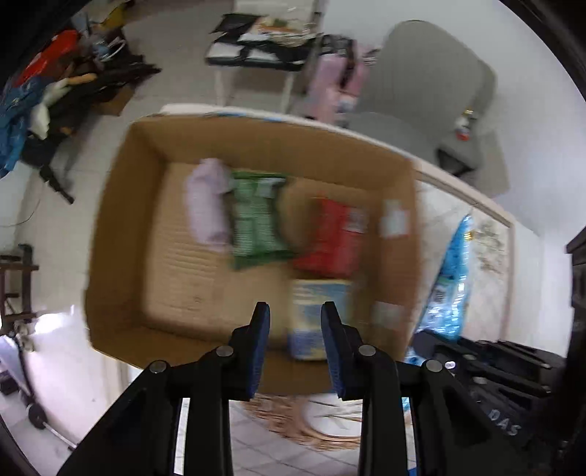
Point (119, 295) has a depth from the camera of 21.9 centimetres.
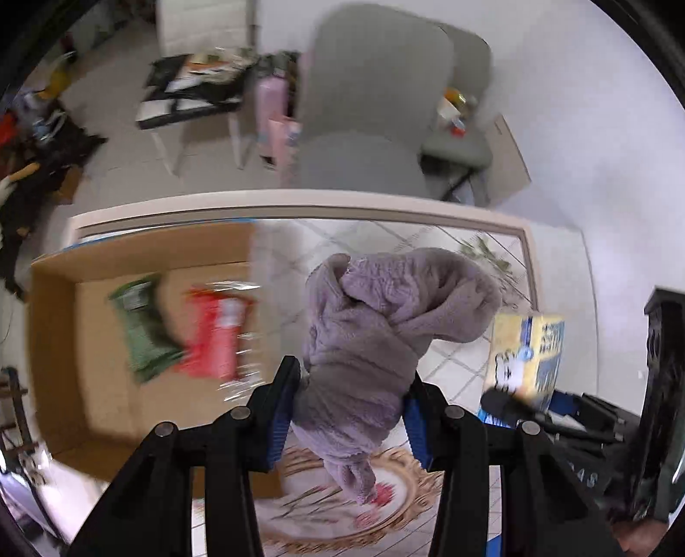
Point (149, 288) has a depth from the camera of 27.7 centimetres.
